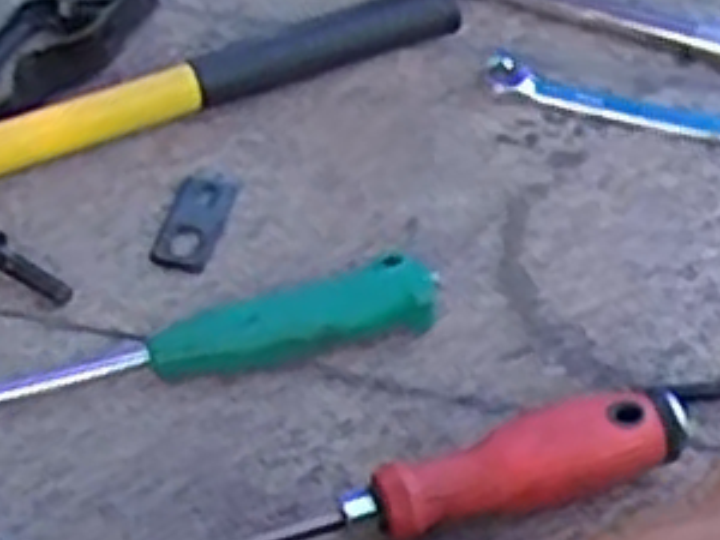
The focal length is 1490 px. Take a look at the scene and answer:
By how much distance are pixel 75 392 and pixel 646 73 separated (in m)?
0.304

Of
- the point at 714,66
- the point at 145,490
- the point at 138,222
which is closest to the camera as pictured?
the point at 145,490

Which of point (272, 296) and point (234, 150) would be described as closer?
point (272, 296)

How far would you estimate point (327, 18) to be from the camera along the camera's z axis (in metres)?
0.705

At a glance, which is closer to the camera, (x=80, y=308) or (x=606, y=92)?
(x=80, y=308)

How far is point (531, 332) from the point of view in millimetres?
603

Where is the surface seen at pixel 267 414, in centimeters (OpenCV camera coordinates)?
(-3.6, 5.5, 57.4)

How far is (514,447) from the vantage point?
1.771 feet

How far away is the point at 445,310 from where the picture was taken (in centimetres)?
61.0

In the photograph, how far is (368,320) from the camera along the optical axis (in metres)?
0.586

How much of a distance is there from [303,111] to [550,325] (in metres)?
0.156

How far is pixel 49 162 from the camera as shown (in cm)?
65.4

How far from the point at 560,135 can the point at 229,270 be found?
0.537 ft

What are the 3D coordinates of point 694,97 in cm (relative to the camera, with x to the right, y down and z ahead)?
(15.0, -7.8, 68.8)

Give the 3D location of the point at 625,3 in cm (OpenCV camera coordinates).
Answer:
(12.6, -12.8, 72.7)

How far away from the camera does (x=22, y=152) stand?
25.63 inches

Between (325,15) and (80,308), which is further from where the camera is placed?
(325,15)

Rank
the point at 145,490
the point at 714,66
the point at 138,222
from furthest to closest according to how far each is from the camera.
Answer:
the point at 714,66 → the point at 138,222 → the point at 145,490

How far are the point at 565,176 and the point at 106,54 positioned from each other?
21.8 centimetres

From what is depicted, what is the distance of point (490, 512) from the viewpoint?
53.8cm

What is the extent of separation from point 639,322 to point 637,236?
44mm

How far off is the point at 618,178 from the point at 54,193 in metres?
0.245

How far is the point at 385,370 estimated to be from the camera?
588 millimetres
